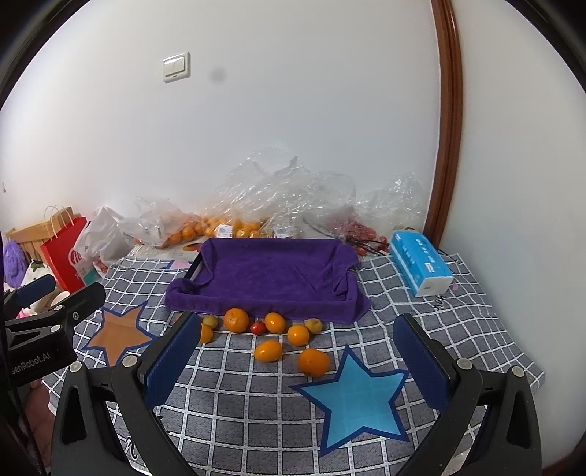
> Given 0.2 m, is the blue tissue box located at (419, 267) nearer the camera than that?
no
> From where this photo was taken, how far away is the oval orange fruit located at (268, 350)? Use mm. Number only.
296
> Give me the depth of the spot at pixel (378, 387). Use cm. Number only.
25.5
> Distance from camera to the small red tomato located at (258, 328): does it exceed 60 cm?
no
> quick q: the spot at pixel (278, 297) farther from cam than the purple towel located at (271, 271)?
no
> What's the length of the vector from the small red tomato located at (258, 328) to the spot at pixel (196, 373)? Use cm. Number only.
12.5
